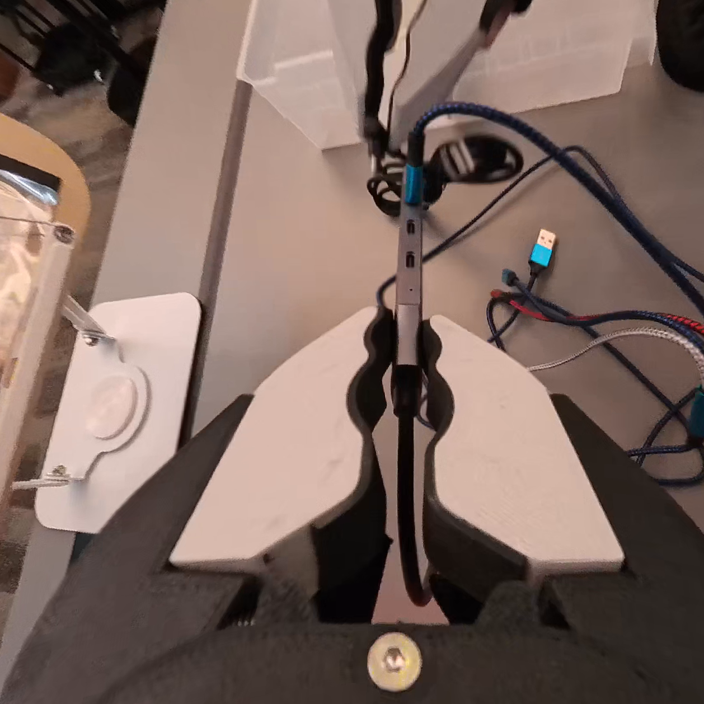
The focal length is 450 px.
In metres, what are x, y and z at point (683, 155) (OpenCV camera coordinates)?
(0.232, -0.137, 0.282)

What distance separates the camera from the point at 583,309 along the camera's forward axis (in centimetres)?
28.9

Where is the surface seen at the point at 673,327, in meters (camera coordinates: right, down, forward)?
(0.199, -0.016, 0.251)

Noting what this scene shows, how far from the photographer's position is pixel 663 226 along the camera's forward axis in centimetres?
27.7

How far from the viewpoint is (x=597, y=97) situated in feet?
1.056

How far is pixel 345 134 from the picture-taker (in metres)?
0.412

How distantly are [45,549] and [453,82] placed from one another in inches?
20.66

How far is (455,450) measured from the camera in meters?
0.080

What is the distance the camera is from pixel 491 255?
332 millimetres

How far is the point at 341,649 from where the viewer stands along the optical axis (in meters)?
0.052

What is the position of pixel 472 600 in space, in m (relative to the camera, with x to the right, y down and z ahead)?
(0.078, 0.154, 0.275)

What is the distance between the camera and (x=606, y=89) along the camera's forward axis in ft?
1.029

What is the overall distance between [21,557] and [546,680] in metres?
1.975

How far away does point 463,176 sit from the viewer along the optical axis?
0.212 m
